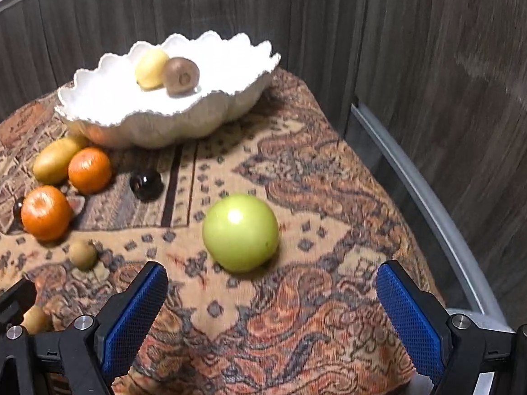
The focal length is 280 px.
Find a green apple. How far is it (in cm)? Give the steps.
Position in the image: (240, 233)
Edges: (219, 200), (261, 263)
Size in pixels = sqrt((261 - 219)^2 + (263 - 200)^2) = 76 px
Real size ≈ 4.5 cm
Depth = focal length * real size / size in pixels = 280 * 4.5 / 76 = 16.6 cm
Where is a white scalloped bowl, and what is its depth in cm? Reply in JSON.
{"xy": [104, 106], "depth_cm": 32.8}
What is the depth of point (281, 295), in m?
0.164
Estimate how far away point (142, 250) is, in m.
0.183
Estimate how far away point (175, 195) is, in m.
0.229
